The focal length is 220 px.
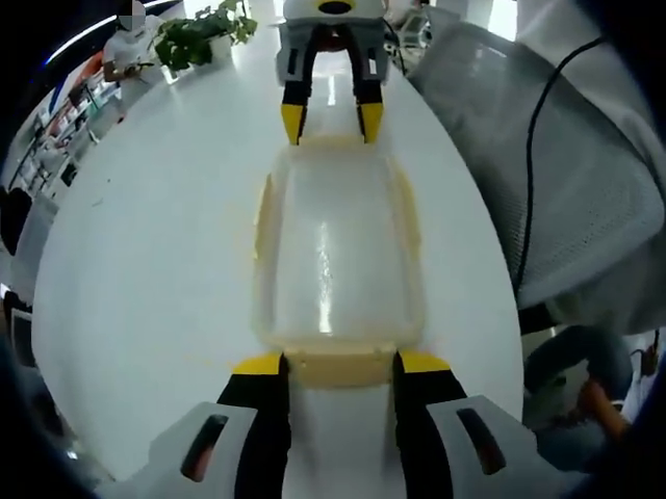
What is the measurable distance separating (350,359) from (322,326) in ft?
0.094

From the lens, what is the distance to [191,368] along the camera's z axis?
0.118 m

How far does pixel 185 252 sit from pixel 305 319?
0.122 m

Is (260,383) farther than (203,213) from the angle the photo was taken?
No

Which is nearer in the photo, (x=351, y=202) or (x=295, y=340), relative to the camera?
(x=295, y=340)

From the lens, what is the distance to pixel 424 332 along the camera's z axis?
13.1cm

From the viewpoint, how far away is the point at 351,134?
219 millimetres

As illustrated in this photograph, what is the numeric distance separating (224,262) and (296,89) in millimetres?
161

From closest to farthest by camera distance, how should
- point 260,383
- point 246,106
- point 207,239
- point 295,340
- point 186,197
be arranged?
point 260,383, point 295,340, point 207,239, point 186,197, point 246,106

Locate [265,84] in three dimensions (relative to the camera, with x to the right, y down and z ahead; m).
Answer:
(-0.136, -0.309, 0.310)

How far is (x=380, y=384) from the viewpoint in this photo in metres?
0.117

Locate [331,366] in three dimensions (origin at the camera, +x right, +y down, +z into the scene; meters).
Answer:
(-0.004, 0.067, 0.116)

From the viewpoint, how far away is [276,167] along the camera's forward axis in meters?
0.196

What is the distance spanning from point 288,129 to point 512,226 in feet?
0.746

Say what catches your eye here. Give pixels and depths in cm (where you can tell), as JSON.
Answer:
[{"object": "near-end yellow latch", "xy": [338, 366], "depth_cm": 11.6}, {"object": "clear plastic food container", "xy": [335, 255]}, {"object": "white table", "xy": [156, 270], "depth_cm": 15.2}]

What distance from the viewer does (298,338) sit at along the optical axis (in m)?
0.131

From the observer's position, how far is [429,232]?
164mm

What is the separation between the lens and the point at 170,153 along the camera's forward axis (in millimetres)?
232
